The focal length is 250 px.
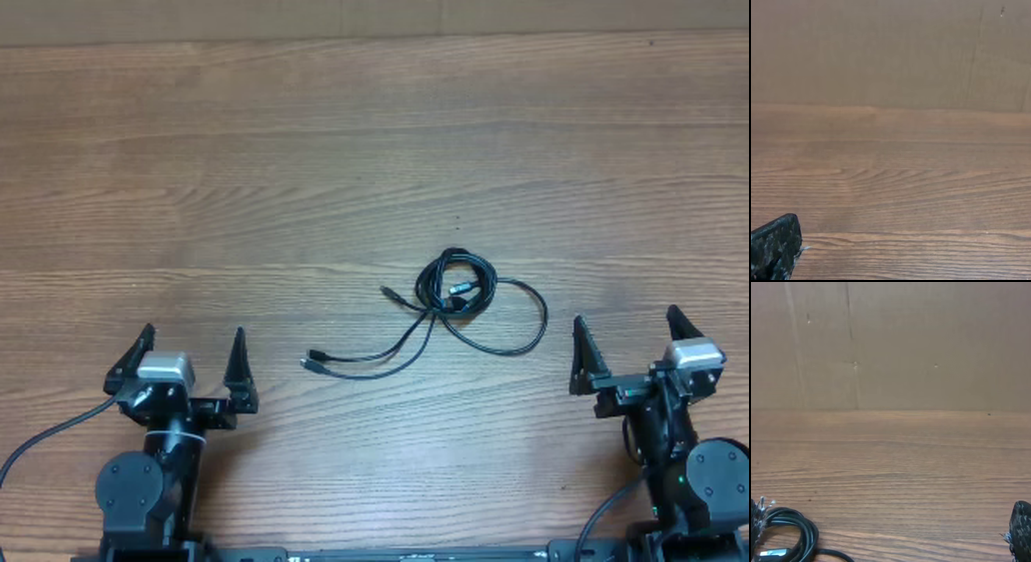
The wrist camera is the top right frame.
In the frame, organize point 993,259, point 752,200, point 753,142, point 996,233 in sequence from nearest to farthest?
1. point 993,259
2. point 996,233
3. point 752,200
4. point 753,142

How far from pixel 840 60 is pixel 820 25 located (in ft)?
0.258

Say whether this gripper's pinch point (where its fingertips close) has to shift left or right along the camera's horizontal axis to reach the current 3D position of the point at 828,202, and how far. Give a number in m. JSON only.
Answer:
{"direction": "left", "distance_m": 0.093}

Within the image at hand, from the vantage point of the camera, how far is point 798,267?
26.9 cm

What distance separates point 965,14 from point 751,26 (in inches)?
17.47

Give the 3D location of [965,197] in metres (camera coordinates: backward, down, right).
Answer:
(-0.347, 0.081, 0.107)

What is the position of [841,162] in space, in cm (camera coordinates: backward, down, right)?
(-42.5, 3.6, -7.9)

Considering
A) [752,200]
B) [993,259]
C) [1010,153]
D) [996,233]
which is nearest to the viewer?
[993,259]

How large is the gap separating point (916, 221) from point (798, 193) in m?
0.168

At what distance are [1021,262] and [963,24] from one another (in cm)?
46.8

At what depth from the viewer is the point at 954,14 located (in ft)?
1.702

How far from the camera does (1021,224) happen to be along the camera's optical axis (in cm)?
30.1

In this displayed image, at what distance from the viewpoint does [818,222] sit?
318 mm

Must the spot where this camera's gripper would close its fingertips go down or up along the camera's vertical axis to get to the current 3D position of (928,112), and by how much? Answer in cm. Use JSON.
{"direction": "up", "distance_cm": 10.0}

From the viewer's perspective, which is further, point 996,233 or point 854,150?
point 854,150

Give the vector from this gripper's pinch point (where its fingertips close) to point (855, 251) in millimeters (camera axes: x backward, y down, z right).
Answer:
(-187, 87, -50)

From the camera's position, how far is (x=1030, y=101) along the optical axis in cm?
59.4

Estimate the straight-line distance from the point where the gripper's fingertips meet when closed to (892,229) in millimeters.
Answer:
223

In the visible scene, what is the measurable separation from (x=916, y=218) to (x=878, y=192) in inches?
2.78

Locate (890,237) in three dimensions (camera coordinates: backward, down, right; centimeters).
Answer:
(-29.5, 11.3, 0.0)

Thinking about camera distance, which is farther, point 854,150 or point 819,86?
point 819,86

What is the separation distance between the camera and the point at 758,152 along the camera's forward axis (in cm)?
45.4

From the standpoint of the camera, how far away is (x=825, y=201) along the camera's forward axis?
0.348 metres

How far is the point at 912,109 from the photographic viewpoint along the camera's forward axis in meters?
0.612

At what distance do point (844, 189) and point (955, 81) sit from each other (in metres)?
0.370

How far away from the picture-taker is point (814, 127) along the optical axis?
0.528m
